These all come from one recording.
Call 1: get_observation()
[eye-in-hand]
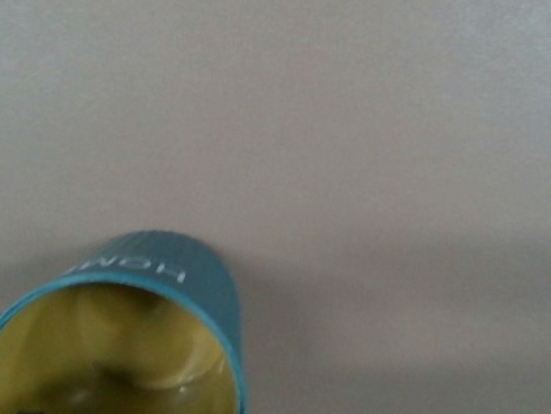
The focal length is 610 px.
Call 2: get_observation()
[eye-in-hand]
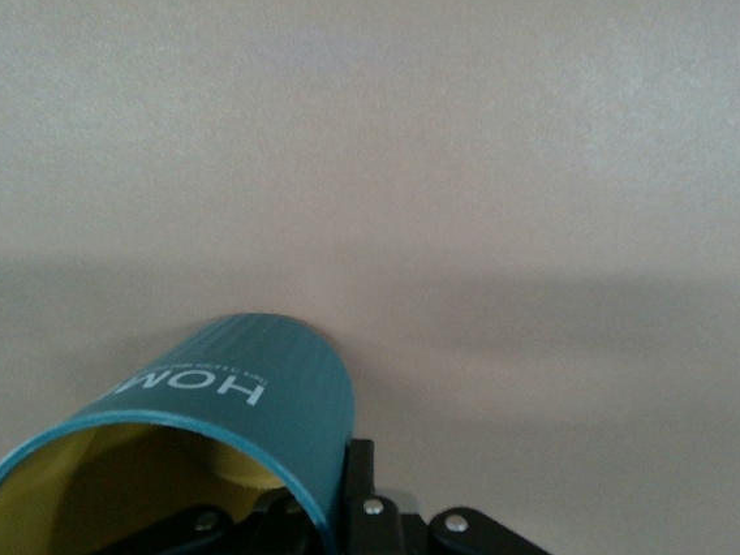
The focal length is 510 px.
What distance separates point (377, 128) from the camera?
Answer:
Roughly 184 mm.
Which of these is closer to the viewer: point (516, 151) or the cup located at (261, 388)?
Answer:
The cup located at (261, 388).
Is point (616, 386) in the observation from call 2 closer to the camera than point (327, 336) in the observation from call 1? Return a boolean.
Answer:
True
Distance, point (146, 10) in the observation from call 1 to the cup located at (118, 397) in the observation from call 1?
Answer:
Roughly 167 mm.
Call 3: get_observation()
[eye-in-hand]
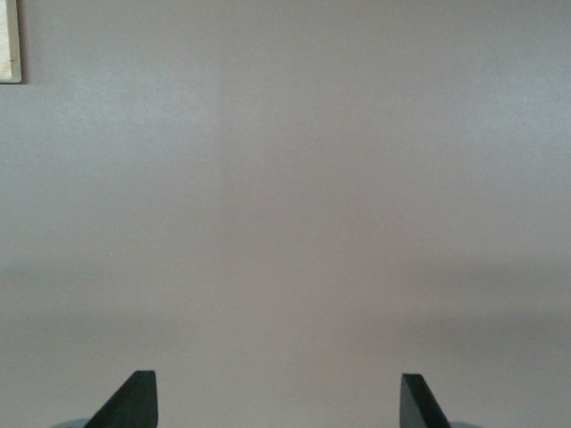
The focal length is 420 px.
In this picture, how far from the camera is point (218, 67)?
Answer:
Roughly 494 mm.
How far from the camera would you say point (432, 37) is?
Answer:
Roughly 471 mm.
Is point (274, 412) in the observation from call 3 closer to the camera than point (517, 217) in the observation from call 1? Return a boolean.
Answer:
False
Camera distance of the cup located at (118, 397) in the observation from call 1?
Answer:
Roughly 263 mm.
